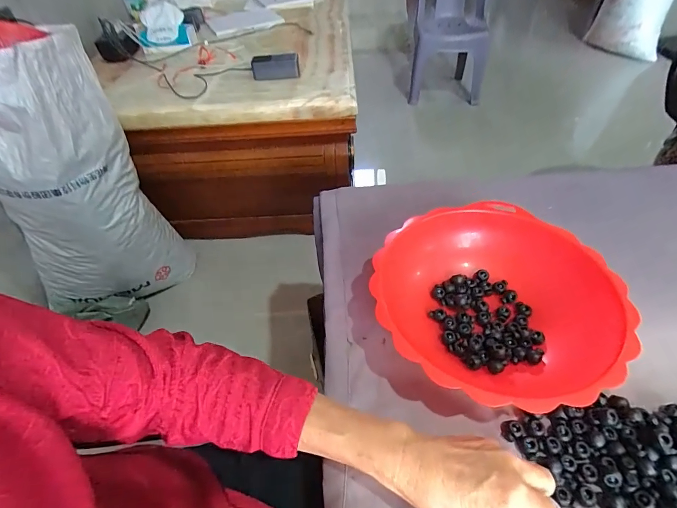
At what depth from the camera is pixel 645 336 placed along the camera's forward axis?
402 millimetres

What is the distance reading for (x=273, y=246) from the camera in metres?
1.360

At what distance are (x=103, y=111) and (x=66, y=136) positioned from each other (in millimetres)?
136

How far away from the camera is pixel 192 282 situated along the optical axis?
128.1 cm

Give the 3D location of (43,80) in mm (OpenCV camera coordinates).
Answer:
(-567, -334, 710)

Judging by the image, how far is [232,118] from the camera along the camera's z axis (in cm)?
99.5

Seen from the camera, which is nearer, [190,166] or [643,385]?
[643,385]

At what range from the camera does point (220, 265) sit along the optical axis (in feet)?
4.379

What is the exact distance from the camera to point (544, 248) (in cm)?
42.8

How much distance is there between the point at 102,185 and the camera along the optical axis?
0.846 m

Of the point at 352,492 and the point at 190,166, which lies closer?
the point at 352,492

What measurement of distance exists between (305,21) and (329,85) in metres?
0.785

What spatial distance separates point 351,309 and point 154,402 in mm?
231

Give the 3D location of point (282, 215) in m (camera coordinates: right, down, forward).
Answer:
(-0.194, -0.134, 1.282)

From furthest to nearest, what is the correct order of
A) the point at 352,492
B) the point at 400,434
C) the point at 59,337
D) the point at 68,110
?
the point at 68,110 → the point at 352,492 → the point at 400,434 → the point at 59,337

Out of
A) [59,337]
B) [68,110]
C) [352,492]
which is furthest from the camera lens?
[68,110]

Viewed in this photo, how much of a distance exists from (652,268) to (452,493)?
0.479 metres

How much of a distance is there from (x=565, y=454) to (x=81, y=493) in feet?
1.210

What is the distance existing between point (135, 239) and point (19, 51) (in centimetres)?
45.9

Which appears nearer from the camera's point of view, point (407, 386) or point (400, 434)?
point (400, 434)

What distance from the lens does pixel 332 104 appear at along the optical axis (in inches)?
38.58

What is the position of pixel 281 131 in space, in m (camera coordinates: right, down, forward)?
(-0.158, -0.341, 1.027)

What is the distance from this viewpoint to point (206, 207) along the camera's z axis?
125.1 cm
